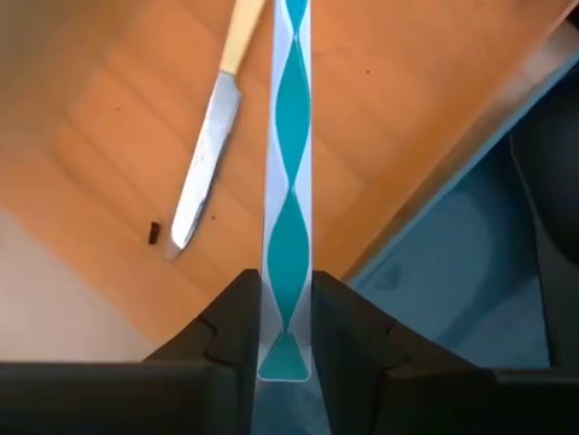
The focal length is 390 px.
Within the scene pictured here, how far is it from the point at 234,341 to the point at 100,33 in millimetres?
219

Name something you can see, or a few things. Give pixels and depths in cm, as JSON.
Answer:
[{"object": "orange bin", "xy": [100, 133], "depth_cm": 22.0}, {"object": "thin flat stick", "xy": [286, 181], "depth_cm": 9.7}, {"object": "knife", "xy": [206, 144], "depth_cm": 21.6}]

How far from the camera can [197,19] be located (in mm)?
217

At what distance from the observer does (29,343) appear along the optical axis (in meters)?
0.22

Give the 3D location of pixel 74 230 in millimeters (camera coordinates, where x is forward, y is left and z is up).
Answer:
(222, 129, -8)

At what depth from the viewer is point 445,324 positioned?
21.9cm

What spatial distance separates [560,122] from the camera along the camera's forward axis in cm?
17.9

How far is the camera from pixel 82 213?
222 millimetres

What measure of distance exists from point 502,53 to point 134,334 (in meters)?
0.25

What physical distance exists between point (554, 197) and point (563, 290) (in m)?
0.04

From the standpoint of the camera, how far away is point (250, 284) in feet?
0.30

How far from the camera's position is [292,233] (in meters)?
0.10

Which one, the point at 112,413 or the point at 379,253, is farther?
the point at 379,253

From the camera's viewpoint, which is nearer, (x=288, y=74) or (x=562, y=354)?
(x=288, y=74)

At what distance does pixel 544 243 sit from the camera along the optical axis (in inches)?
7.76

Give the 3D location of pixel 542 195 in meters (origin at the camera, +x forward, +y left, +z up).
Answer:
(0.193, -0.117, 0.010)

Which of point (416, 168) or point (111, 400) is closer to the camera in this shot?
point (111, 400)

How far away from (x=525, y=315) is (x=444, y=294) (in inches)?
1.67
